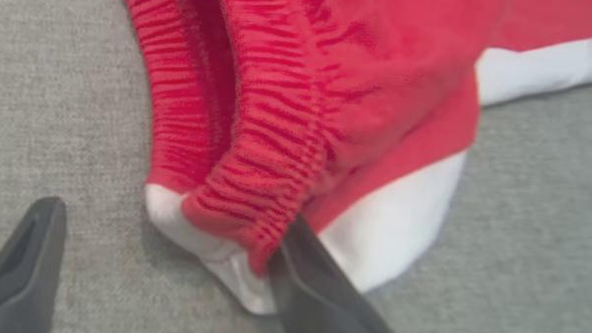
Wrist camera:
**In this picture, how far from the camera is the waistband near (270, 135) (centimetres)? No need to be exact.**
9

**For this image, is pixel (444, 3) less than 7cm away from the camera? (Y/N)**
N

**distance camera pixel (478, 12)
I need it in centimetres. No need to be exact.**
12

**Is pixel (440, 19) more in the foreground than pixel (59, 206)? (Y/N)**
N

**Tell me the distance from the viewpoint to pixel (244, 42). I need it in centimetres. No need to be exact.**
9

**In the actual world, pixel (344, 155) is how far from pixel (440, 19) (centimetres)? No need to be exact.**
4

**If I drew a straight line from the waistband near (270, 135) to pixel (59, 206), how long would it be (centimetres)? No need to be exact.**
4

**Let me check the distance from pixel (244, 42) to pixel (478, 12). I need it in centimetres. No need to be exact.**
5

